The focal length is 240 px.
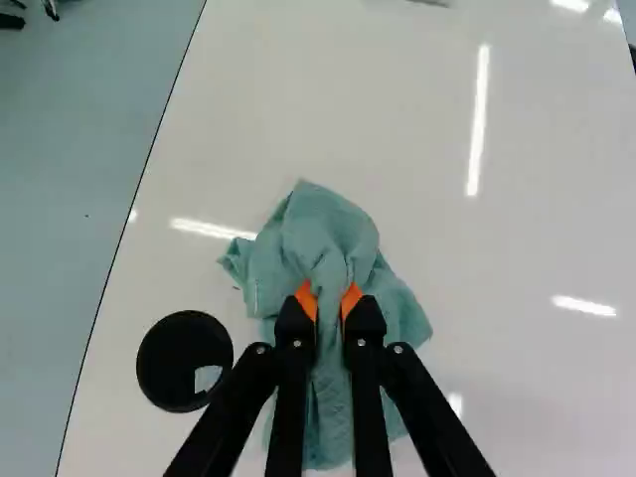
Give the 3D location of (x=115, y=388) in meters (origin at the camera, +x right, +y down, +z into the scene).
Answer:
(-0.197, 0.130, 0.218)

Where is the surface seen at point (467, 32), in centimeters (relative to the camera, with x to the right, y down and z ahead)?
(18.8, -28.9, 30.5)

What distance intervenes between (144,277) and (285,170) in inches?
7.16

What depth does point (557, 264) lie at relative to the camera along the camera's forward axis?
0.246 meters

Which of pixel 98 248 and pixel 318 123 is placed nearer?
pixel 318 123

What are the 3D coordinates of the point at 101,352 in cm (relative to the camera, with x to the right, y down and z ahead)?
(-21.5, 9.9, 22.4)

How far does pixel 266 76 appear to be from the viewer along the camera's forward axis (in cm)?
28.6

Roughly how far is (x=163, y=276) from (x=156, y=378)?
94 mm

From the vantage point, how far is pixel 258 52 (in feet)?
0.961

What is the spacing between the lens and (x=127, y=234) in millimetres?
245

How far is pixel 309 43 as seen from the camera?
297mm

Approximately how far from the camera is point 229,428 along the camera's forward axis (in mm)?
91

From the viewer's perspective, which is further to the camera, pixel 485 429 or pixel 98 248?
pixel 98 248

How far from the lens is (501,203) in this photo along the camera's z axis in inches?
10.17

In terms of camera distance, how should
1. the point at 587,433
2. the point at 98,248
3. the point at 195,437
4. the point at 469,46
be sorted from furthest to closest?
the point at 98,248 → the point at 469,46 → the point at 587,433 → the point at 195,437

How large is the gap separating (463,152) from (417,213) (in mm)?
94

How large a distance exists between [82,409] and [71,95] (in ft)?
5.374

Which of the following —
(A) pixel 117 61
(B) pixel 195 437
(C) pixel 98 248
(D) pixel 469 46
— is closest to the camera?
(B) pixel 195 437

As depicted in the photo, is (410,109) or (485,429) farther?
(410,109)

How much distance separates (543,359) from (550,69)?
36.0 centimetres

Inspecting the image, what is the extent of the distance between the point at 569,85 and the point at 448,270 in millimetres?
305

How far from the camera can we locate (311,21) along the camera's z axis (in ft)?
0.997

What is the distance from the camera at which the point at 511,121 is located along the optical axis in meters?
0.279
